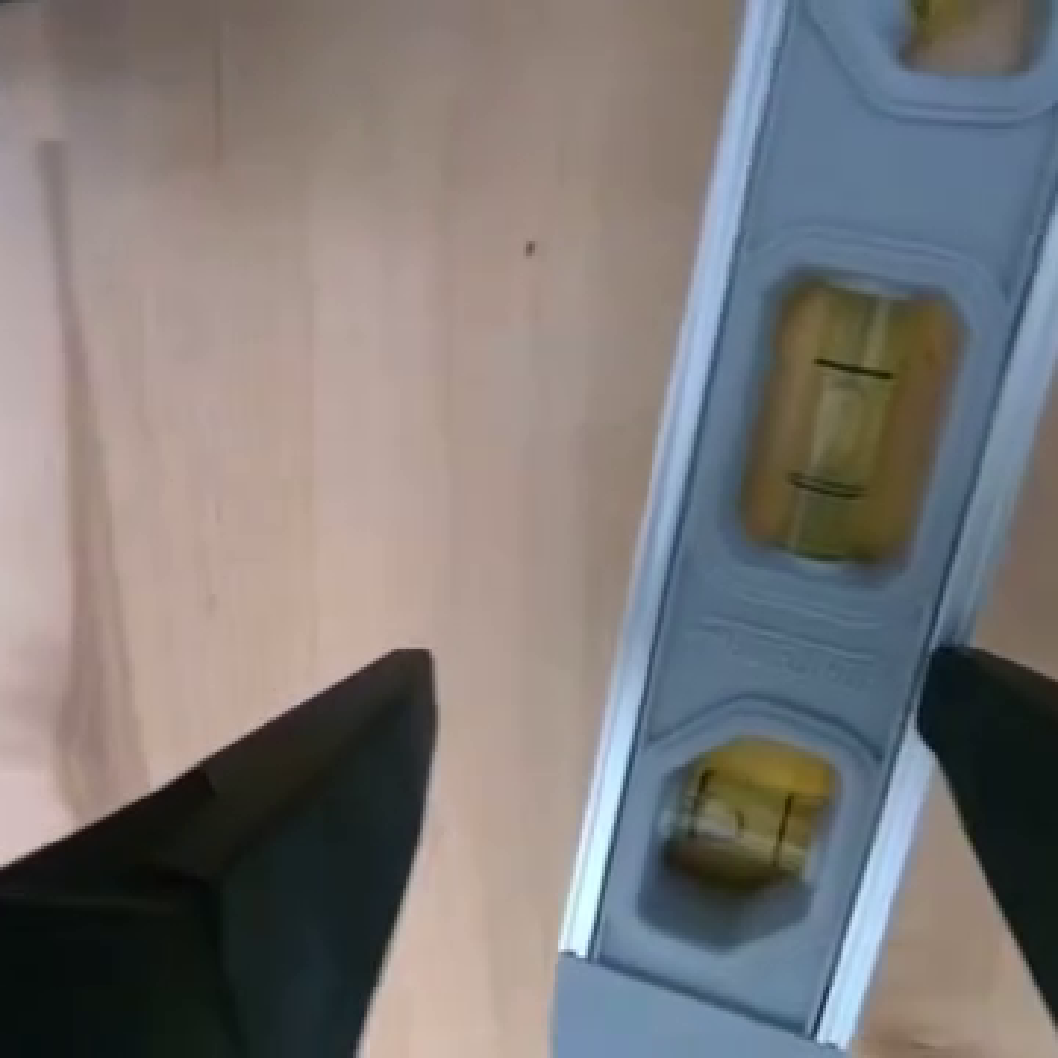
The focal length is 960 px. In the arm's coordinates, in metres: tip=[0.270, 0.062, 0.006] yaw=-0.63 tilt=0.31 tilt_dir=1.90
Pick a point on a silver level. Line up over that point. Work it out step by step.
Silver level: pixel (909, 180)
Going straight down, the gripper lands at: (701, 704)
Error right in the image ≈ 0.020 m
Error up in the image ≈ 0.057 m
Image right, in the arm's axes = (cos(yaw), sin(yaw)) = (cos(-0.63), sin(-0.63)) = (0.808, -0.589)
Image up, in the arm's axes = (-sin(yaw), cos(yaw)) = (0.589, 0.808)
Move = error right × image right + error up × image up = 0.020 × (0.808, -0.589) + 0.057 × (0.589, 0.808) = (0.050, 0.034) m
Target = tip + move = (0.270, 0.062) + (0.050, 0.034) = (0.320, 0.096) m
Length of the move = √(0.050² + 0.034²) = 0.060 m
Lined up already (within 0.02 m)? 0.060 ≥ 0.02, so no
